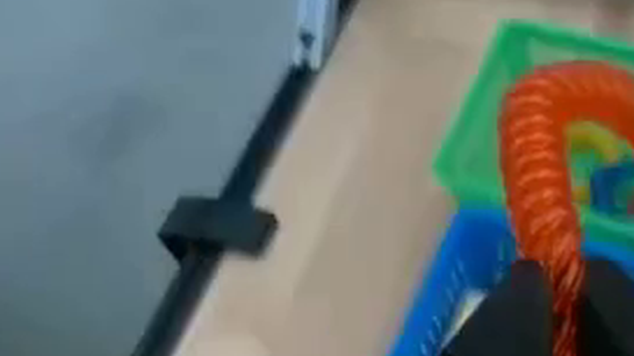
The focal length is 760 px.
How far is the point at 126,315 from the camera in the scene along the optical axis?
1378 mm

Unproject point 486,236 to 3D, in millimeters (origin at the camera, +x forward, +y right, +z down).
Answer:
(328, 75, 26)

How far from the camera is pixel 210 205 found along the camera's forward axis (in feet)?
1.392

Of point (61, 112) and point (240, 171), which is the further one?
point (61, 112)

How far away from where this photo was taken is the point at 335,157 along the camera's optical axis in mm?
437

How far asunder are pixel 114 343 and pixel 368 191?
103.4 centimetres

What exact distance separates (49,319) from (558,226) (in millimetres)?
1408

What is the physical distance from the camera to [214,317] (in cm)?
39.3

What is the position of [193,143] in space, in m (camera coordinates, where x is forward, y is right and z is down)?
(1.582, -0.234, -0.070)

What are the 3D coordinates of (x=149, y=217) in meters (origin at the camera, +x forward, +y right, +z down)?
(1.493, -0.298, 0.073)

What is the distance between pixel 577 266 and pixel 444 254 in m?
0.225

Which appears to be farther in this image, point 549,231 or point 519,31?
point 519,31

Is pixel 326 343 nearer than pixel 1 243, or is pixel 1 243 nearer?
pixel 326 343

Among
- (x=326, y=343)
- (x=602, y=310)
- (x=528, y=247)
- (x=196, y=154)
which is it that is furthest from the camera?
(x=196, y=154)

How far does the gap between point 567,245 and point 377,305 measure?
282 mm

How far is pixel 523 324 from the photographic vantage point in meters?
0.079

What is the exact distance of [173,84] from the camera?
169.1 centimetres

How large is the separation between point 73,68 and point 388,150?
1.484 metres

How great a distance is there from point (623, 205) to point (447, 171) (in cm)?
9.4

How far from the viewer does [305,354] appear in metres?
0.369

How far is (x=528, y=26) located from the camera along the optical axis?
38.9 cm

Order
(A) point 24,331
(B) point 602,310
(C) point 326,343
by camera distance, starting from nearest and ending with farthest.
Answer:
(B) point 602,310
(C) point 326,343
(A) point 24,331

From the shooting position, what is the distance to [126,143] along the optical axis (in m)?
1.620
